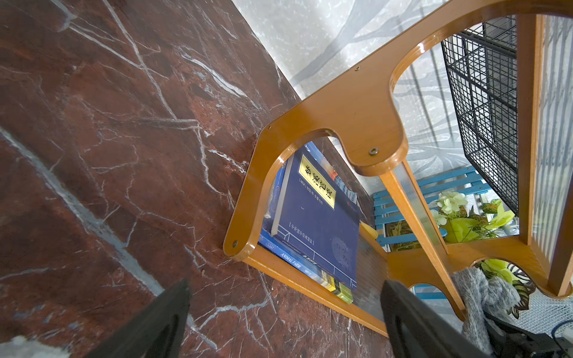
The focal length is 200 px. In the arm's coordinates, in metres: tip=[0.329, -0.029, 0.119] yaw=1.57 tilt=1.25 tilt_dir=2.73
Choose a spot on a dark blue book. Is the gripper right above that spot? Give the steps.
Dark blue book: pixel (315, 221)
Where the gripper would land: (175, 302)
Gap right in the picture ≈ 0.131 m
Gap up in the picture ≈ 0.088 m
Picture right, in the arm's axes = (cos(yaw), sin(yaw)) = (cos(1.57), sin(1.57)) = (0.001, 1.000)
Picture up, in the arm's axes = (-sin(yaw), cos(yaw)) = (-1.000, 0.001)
Move = gap right × picture right + gap up × picture up = 0.131 × (0.001, 1.000) + 0.088 × (-1.000, 0.001) = (-0.088, 0.131) m
Goal = tip + move = (0.329, -0.029) + (-0.088, 0.131) = (0.241, 0.102) m
Distance to move = √((-0.088)² + 0.131²) = 0.158 m
Lined up (within 0.02 m)? 0.158 ≥ 0.02, so no
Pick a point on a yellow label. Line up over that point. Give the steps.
Yellow label: pixel (307, 170)
Where the gripper would land: (175, 302)
Gap right in the picture ≈ 0.110 m
Gap up in the picture ≈ 0.149 m
Picture right, in the arm's axes = (cos(yaw), sin(yaw)) = (cos(1.57), sin(1.57)) = (0.001, 1.000)
Picture up, in the arm's axes = (-sin(yaw), cos(yaw)) = (-1.000, 0.001)
Move = gap right × picture right + gap up × picture up = 0.110 × (0.001, 1.000) + 0.149 × (-1.000, 0.001) = (-0.149, 0.110) m
Goal = tip + move = (0.329, -0.029) + (-0.149, 0.110) = (0.180, 0.081) m
Distance to move = √((-0.149)² + 0.110²) = 0.185 m
Lined up to begin with (within 0.02 m)? 0.185 ≥ 0.02, so no
